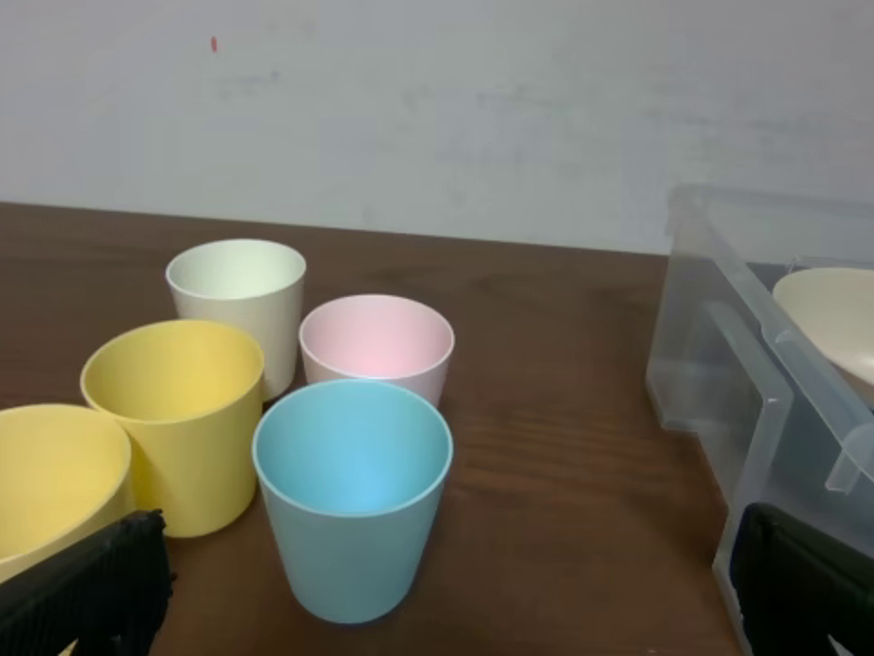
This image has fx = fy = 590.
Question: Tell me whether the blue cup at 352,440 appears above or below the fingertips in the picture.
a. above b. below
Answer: a

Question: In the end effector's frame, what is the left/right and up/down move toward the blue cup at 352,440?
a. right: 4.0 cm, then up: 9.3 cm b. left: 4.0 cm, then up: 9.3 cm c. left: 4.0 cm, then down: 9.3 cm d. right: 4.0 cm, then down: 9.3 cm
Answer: c

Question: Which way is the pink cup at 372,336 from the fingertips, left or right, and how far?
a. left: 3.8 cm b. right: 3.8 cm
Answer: a

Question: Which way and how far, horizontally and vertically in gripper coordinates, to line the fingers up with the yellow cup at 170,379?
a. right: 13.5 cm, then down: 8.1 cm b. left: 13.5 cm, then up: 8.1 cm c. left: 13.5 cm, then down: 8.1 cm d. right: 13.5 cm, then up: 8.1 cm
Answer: c

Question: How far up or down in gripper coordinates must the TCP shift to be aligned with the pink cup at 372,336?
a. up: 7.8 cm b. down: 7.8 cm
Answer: b

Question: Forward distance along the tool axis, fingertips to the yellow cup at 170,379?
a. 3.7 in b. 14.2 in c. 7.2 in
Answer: c

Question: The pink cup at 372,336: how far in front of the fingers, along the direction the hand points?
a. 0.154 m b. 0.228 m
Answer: b

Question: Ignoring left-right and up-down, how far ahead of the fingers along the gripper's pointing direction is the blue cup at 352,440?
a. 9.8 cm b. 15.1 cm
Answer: b

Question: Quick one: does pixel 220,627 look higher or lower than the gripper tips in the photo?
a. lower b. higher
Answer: a

